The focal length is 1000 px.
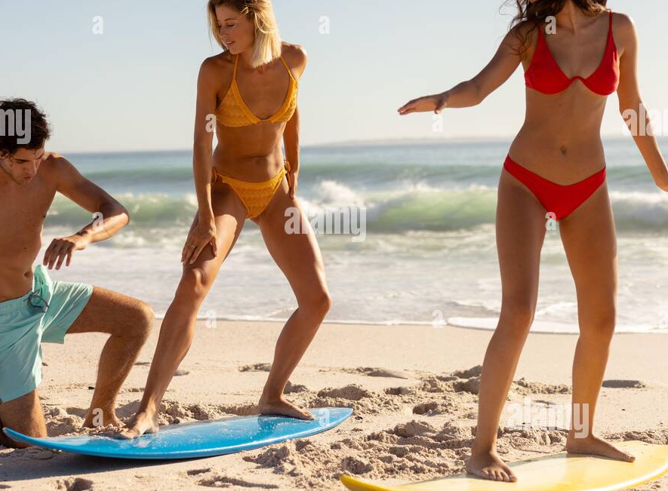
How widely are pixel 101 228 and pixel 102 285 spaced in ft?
21.8

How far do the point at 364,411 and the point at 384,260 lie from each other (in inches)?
301

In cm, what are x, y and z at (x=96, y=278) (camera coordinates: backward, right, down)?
(-1088, -260, 36)

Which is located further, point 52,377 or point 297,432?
point 52,377

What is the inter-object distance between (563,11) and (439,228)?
13.5m

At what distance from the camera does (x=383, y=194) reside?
21.8m

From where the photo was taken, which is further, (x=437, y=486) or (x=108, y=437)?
(x=108, y=437)

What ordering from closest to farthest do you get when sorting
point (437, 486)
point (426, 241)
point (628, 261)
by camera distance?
1. point (437, 486)
2. point (628, 261)
3. point (426, 241)

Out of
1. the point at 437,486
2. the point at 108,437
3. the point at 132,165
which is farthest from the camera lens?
the point at 132,165

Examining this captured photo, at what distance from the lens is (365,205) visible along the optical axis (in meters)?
19.8

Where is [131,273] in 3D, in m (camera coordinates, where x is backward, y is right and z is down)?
(-11.38, -2.32, 0.32)

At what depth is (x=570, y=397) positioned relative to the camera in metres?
5.41

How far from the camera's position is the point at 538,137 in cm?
366

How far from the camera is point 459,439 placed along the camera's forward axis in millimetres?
4366

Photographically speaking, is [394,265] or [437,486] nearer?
[437,486]

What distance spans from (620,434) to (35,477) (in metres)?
2.58

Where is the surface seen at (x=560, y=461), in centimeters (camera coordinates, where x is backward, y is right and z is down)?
(-387, 88, 84)

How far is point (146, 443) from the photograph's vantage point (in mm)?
4117

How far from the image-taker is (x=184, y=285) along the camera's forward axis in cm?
431

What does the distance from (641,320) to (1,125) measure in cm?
526

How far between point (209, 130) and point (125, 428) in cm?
134

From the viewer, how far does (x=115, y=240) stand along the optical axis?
51.4 feet

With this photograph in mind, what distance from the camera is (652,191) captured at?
1775cm
